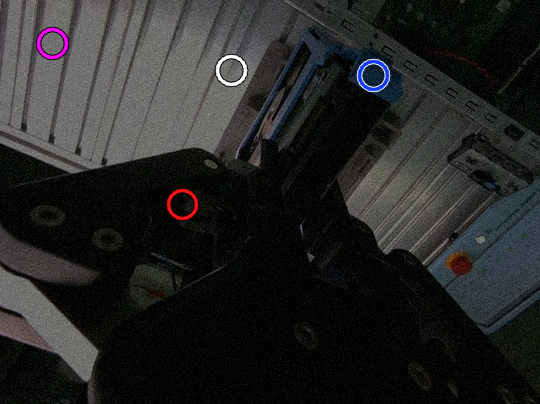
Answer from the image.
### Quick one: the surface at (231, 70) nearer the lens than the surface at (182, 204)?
no

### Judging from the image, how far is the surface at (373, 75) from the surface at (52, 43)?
about 0.468 m

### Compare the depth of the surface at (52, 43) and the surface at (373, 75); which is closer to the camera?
the surface at (373, 75)

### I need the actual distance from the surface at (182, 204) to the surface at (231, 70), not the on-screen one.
about 0.374 m

